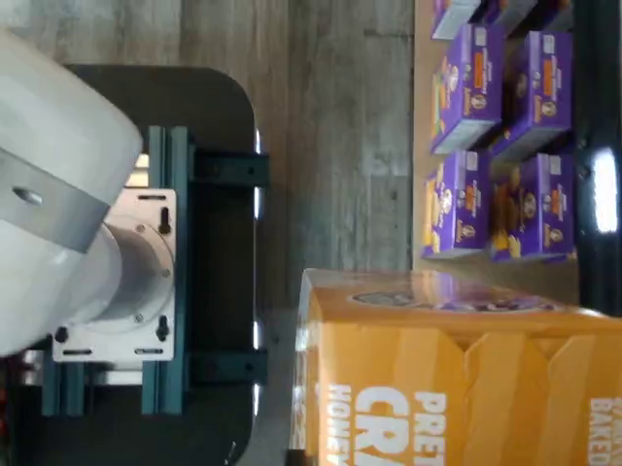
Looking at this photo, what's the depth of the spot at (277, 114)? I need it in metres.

1.112 metres

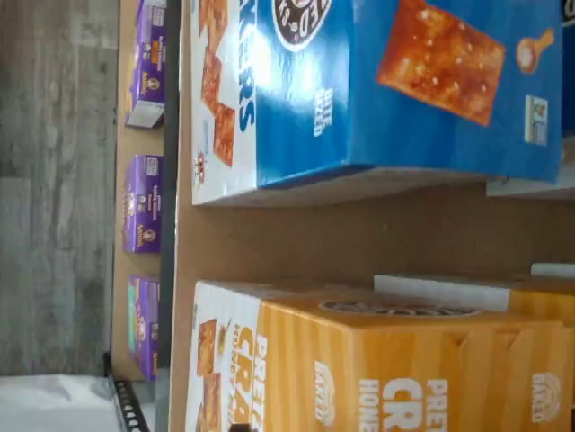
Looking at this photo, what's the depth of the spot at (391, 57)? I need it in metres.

0.141 metres

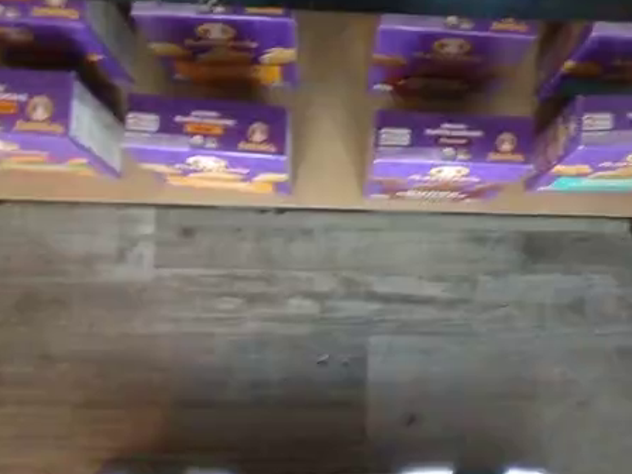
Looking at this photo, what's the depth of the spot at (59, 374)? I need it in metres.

1.003 metres

